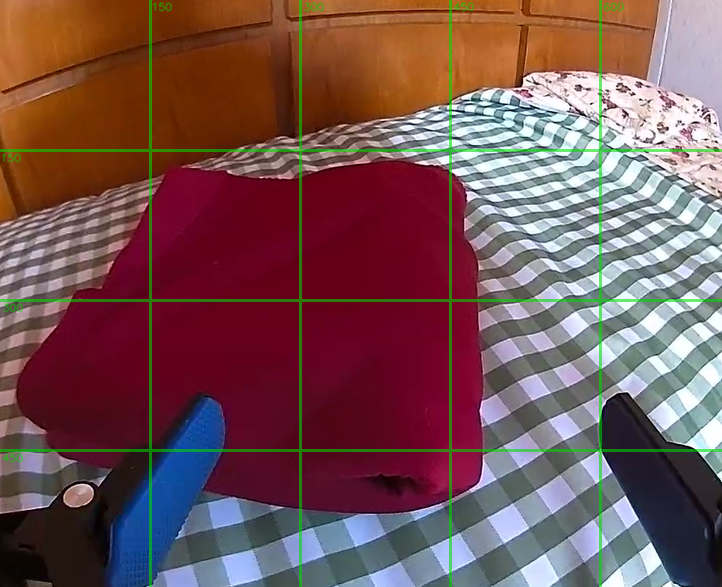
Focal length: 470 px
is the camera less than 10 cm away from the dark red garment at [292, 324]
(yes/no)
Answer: no
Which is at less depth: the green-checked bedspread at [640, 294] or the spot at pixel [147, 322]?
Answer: the spot at pixel [147, 322]
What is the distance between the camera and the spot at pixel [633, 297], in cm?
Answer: 29.5 cm
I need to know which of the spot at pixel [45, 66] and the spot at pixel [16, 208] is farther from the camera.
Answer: the spot at pixel [16, 208]
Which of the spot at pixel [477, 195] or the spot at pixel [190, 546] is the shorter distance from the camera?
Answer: the spot at pixel [190, 546]
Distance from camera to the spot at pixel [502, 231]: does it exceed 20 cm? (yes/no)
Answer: yes
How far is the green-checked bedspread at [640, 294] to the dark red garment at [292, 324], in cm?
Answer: 25.3 cm
